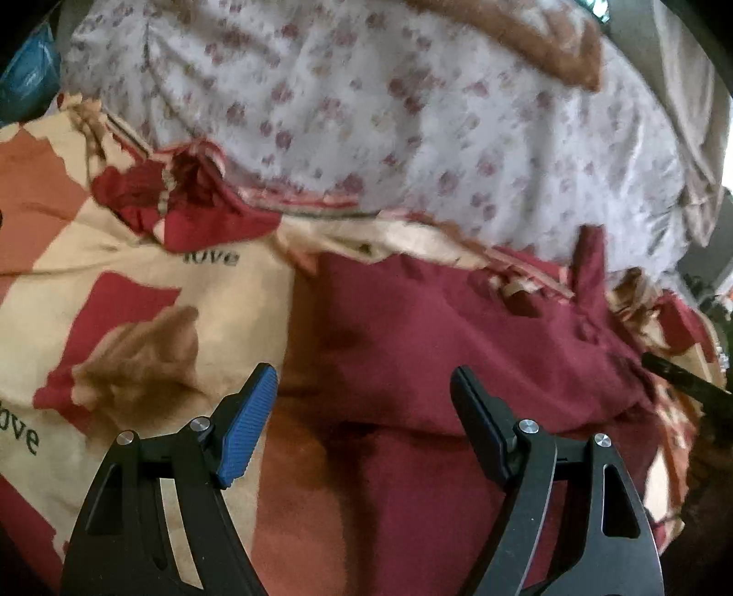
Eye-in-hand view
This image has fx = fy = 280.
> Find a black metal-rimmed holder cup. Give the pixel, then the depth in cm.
Not in view.
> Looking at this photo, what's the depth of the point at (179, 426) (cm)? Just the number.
11.6
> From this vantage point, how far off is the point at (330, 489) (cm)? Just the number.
12.0
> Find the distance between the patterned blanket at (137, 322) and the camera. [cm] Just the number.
15.8
